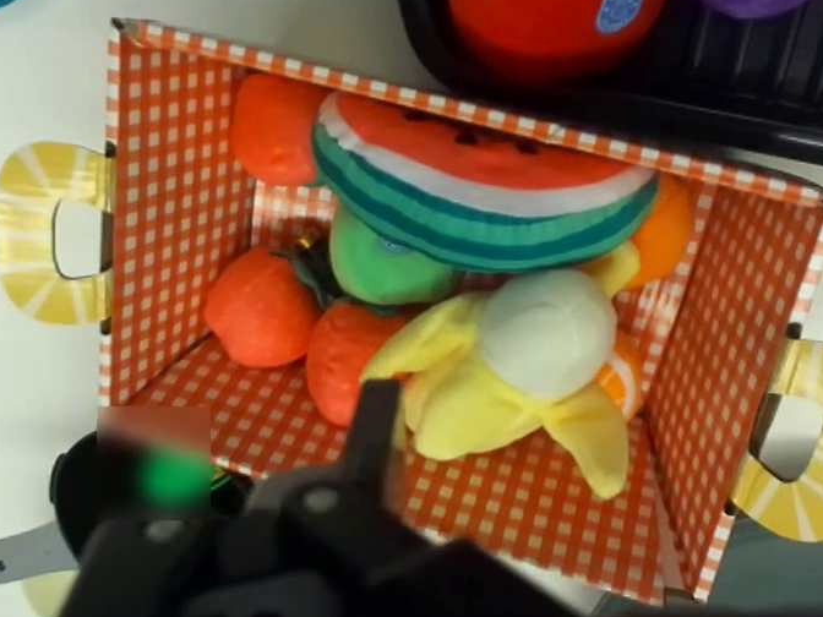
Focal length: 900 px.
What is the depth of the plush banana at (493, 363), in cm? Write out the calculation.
Physical size: about 9.4 cm
Opposite edges: (372, 357), (601, 370)
Size in the image = sqrt((601 - 372)^2 + (370 - 357)^2) = 229 px
Depth = focal length * physical size / size in the image = 900 * 9.4 / 229 = 36.9 cm
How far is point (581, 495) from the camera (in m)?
0.404
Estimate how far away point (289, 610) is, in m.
0.114
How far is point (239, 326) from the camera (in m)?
0.413
